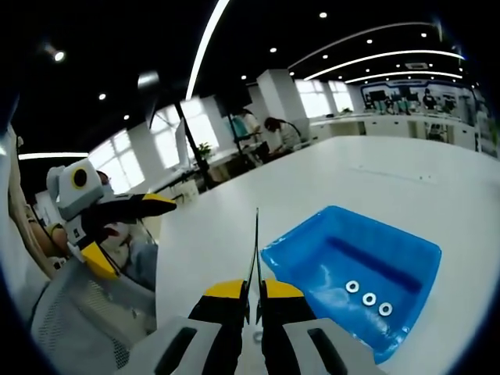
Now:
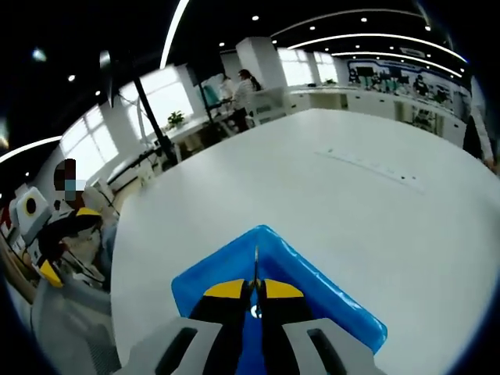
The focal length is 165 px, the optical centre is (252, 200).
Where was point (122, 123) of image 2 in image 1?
[149, 151]
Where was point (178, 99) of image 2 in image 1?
[204, 131]
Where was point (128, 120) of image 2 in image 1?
[155, 148]
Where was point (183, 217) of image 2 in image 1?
[237, 220]
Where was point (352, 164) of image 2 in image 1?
[377, 173]
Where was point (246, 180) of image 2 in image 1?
[292, 191]
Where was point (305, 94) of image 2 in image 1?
[325, 125]
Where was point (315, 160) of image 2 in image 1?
[346, 173]
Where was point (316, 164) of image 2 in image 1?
[348, 176]
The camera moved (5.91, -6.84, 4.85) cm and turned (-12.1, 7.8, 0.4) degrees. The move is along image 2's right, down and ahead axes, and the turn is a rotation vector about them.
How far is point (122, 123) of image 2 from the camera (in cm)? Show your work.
Same point in image 1: (149, 151)
Lens distortion: too large to triangulate
Estimated depth ≈ 270.6 cm
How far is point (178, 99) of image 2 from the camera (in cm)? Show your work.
Same point in image 1: (204, 131)
Lens distortion: too large to triangulate
Estimated depth ≈ 326.6 cm
